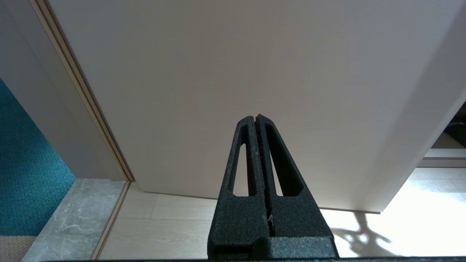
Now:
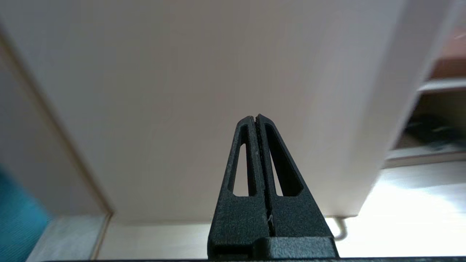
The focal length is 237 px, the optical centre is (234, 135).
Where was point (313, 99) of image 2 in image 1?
[352, 81]
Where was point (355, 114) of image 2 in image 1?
[397, 102]
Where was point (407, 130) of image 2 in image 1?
[446, 129]
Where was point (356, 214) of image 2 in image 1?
[379, 212]
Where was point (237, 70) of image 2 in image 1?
[273, 41]
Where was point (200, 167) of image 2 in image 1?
[221, 143]
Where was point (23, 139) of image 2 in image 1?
[55, 98]
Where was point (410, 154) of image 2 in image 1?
[449, 156]
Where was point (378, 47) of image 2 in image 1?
[439, 25]
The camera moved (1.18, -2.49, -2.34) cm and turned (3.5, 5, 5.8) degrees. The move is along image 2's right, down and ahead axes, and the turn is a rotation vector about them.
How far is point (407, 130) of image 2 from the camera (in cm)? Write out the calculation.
In image 1: (446, 129)
Lens distortion: small
Corrected for the turn = (446, 129) rotated by (-3.5, -5, -5.8) degrees = (410, 124)
Shift in y = 124 - 130 = -6 px, too small to triangulate
Depth ≈ 119.2 cm
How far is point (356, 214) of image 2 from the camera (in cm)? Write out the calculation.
In image 1: (379, 212)
Lens distortion: small
Corrected for the turn = (379, 212) rotated by (-3.5, -5, -5.8) degrees = (362, 210)
Shift in x = 362 - 356 = 6 px, too small to triangulate
Depth ≈ 91.7 cm
